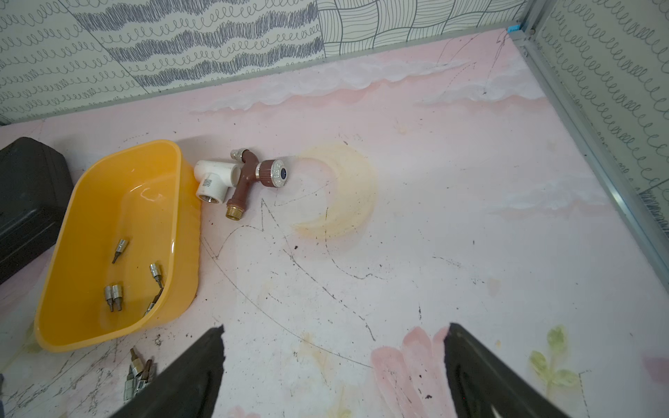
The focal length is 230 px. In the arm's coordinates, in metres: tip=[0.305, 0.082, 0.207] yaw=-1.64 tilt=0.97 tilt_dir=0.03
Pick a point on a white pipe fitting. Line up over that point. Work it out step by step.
White pipe fitting: at (215, 180)
Spot straight below the gripper: (357, 339)
Error right in the image ~ -0.194 m
Error up in the image ~ 0.188 m
Image right, in the arm's axes = (cos(yaw), sin(yaw)) = (cos(-1.64), sin(-1.64)) = (-0.069, -0.998)
Image up, in the arm's axes = (-sin(yaw), cos(yaw)) = (0.998, -0.069)
Move = error right * image right + error up * image up = -0.194 * (-0.069, -0.998) + 0.188 * (0.998, -0.069) = (0.201, 0.181) m
New position = tip + move = (0.305, 0.082) + (0.201, 0.181) = (0.506, 0.263) m
Length of the move = sqrt(0.201**2 + 0.181**2) = 0.270 m
Lined up to begin with (within 0.02 m)? 0.270 >= 0.02, so no
